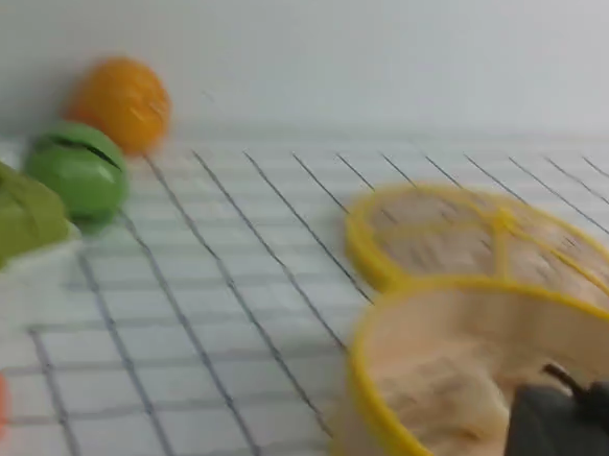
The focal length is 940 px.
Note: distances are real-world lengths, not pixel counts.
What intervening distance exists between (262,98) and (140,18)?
0.14 m

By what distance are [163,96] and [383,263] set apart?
9.05 inches

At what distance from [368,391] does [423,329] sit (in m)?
0.13

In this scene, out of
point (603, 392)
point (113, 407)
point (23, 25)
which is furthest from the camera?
point (23, 25)

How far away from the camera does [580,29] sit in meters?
0.97

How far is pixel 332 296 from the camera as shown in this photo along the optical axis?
665 mm

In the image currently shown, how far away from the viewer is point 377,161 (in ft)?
3.01

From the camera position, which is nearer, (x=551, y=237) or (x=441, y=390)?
(x=441, y=390)

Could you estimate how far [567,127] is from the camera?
1.03 meters

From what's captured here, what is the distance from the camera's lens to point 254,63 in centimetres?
83.5

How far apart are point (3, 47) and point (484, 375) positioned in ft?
1.45

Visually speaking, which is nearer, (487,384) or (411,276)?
(487,384)

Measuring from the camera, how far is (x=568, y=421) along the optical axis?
10.5cm

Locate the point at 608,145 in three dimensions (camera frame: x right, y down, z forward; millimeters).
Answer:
(335, -92, 1093)

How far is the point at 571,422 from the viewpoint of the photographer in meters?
0.10

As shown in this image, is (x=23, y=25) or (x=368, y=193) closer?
(x=23, y=25)

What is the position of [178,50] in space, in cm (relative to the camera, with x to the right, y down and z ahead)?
(-10.8, -15.2, 79.8)

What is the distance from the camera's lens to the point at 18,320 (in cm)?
52.5

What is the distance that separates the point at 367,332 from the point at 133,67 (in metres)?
0.34

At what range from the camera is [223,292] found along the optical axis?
0.64 metres

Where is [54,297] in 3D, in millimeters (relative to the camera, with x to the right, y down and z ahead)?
(-146, 41, 542)

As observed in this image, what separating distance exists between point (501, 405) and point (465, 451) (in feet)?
0.12

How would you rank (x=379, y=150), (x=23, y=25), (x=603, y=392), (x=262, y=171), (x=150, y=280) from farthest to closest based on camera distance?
1. (x=379, y=150)
2. (x=262, y=171)
3. (x=23, y=25)
4. (x=150, y=280)
5. (x=603, y=392)
